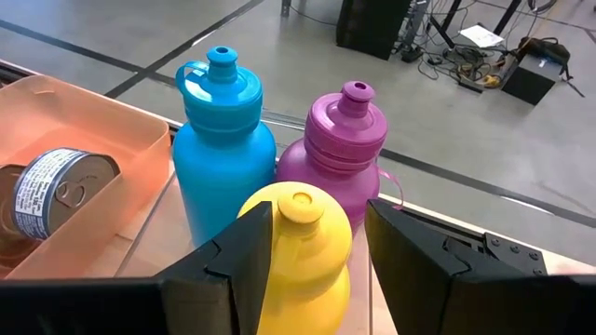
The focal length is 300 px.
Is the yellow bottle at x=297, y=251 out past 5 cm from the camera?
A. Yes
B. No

A.

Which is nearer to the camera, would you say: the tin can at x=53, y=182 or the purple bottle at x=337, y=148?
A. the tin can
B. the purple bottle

B.

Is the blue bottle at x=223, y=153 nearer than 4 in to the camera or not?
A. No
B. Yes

A.

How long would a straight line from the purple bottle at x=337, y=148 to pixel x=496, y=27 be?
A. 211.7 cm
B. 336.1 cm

B.

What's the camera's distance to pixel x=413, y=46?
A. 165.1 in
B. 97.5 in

B.

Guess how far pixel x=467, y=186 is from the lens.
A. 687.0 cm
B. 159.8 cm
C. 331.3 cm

B.

